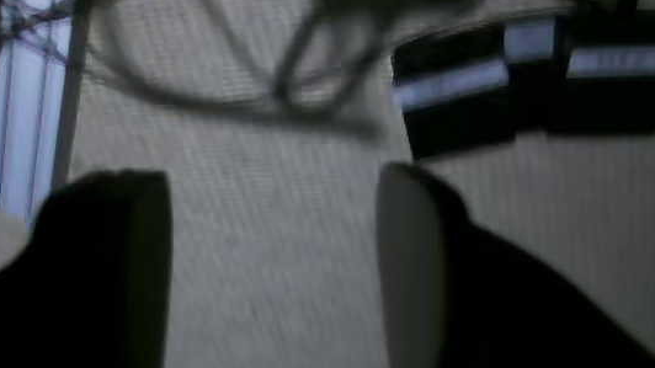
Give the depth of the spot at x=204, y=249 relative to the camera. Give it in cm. 67.1
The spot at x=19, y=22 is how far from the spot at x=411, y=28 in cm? 31.7
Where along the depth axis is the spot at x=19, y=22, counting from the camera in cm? 52.7
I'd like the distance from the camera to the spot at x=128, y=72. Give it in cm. 58.4
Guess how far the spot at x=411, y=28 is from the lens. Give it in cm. 57.6
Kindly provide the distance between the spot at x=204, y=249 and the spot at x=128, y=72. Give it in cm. 19.2
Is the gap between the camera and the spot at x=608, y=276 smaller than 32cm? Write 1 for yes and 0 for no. 0
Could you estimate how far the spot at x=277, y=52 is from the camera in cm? 58.3
